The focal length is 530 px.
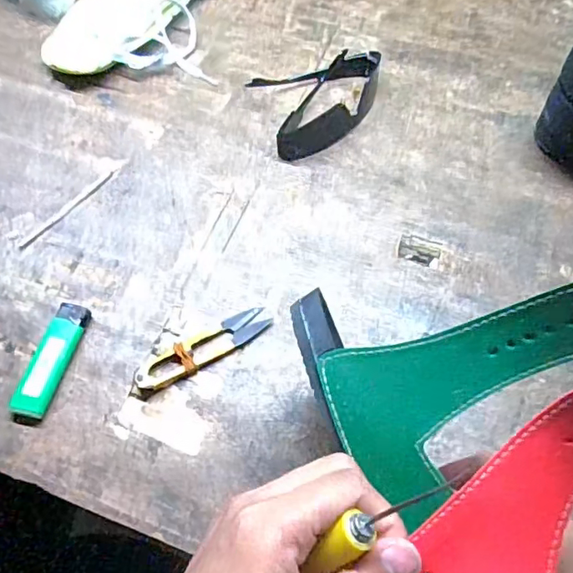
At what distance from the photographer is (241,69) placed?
1.713ft

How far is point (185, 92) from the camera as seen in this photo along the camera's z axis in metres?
0.503

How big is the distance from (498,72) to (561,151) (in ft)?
0.412

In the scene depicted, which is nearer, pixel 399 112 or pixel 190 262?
pixel 190 262

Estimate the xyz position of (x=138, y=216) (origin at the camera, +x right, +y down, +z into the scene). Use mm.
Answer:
(-121, -57, 432)

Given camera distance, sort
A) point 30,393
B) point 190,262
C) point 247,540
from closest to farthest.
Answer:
point 247,540 → point 30,393 → point 190,262

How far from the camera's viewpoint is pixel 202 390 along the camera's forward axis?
359 millimetres

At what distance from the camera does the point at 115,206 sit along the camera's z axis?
1.427 ft

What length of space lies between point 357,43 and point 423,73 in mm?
78

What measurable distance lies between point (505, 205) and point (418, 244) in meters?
0.087

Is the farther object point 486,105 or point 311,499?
point 486,105

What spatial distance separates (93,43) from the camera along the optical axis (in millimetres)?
512

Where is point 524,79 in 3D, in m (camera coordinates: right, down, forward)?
(0.234, -0.204, 0.520)

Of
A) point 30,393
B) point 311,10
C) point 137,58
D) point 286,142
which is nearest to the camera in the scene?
point 30,393

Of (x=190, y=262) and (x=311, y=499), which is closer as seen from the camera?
(x=311, y=499)

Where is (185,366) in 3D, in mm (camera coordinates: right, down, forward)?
(-69, 54, 359)

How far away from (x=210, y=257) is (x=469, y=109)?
28.8 centimetres

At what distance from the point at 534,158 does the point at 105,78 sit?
40.7cm

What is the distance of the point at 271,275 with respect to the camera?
40.6cm

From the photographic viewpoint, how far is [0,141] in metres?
0.466

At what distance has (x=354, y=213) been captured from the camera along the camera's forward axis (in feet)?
1.430

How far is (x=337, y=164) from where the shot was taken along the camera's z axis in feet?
1.516

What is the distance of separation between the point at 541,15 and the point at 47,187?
53.6cm
